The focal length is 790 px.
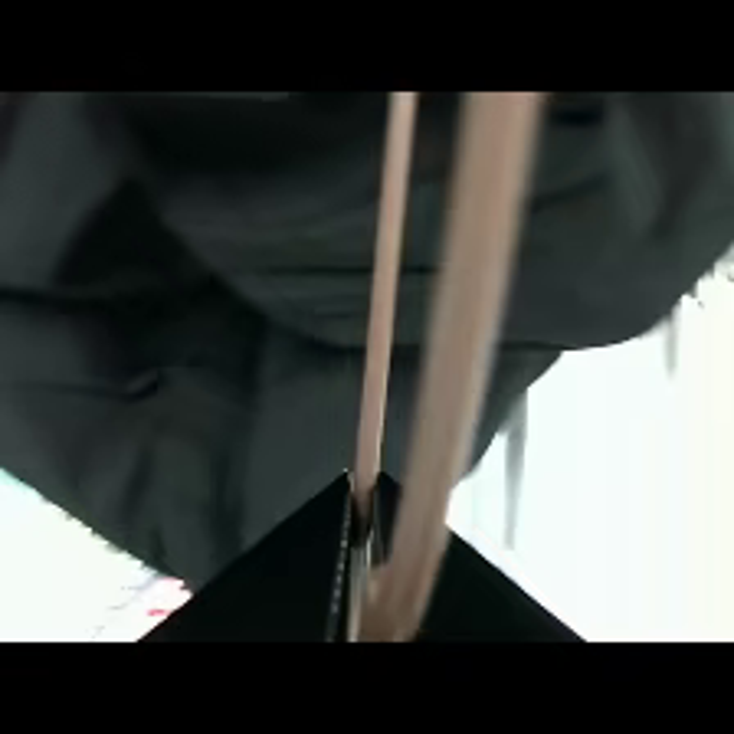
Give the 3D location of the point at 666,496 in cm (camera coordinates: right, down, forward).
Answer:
(16.1, 5.8, 39.1)

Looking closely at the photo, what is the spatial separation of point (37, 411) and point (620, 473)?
0.892 ft

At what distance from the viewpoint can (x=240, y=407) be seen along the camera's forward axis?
1.099ft

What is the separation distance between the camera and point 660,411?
394 millimetres

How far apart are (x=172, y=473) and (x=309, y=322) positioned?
9.1cm

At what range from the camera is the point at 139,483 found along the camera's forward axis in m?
0.332

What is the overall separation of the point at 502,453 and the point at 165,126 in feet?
0.725

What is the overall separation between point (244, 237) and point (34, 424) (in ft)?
0.454

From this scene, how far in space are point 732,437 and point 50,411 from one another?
1.078ft

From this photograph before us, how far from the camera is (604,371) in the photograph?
0.389 metres

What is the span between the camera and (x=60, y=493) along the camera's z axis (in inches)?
12.84

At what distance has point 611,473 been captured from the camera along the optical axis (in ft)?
1.266

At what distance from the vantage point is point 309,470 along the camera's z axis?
31.3 centimetres

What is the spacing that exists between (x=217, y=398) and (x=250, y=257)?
0.309 ft

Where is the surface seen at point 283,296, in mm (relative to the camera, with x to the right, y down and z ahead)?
(-22, -30, 288)

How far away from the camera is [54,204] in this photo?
27.6 centimetres

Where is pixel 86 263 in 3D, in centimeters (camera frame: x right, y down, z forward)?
(-9.5, -4.3, 29.4)

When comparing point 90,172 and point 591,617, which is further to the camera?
point 591,617

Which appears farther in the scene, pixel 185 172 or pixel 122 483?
pixel 122 483

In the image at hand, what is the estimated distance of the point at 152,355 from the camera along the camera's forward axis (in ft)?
1.101
